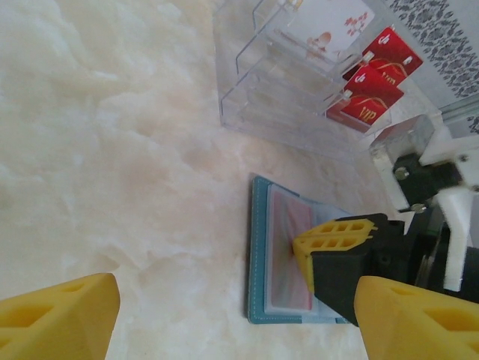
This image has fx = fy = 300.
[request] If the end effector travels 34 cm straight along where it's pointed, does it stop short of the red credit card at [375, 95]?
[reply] no
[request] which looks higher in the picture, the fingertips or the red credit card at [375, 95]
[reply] the red credit card at [375, 95]
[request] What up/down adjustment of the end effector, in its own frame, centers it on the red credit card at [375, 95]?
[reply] 2.2 cm up
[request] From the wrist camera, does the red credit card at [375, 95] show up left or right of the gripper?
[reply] right
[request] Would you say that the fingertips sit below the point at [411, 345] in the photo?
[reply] no
